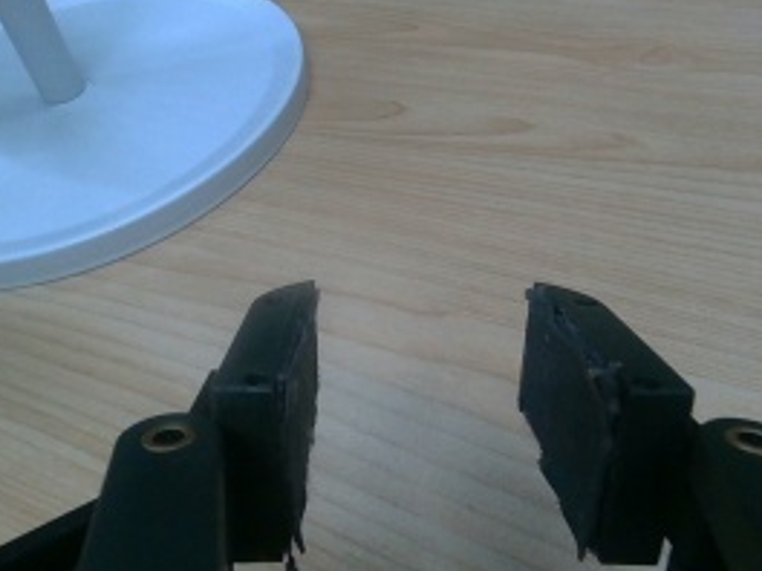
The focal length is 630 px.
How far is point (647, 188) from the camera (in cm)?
20.6
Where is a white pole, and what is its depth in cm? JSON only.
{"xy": [38, 53], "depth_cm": 25.2}
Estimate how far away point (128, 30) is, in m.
0.303
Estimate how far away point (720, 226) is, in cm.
19.2
